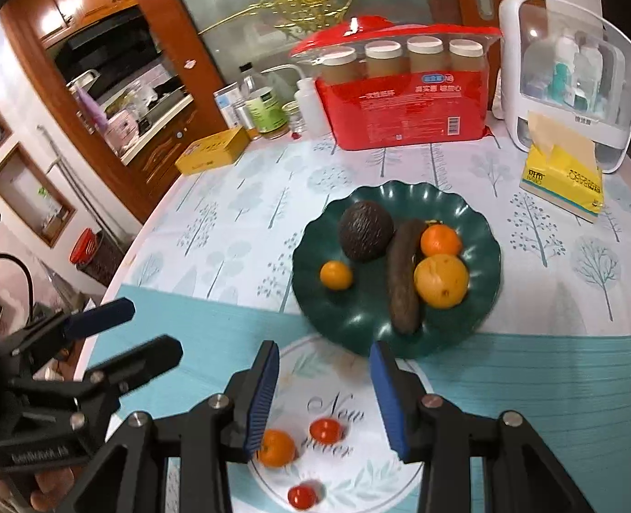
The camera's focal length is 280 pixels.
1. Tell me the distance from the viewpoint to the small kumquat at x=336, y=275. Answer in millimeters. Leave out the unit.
299
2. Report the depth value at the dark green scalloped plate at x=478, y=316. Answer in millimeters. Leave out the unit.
225
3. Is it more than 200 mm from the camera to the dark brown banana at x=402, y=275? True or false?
true
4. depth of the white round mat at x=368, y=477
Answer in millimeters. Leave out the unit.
190
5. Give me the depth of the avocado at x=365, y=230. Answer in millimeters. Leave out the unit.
291
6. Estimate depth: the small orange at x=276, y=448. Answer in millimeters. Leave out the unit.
204
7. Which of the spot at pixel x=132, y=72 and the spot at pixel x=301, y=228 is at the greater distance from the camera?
spot at pixel x=132, y=72
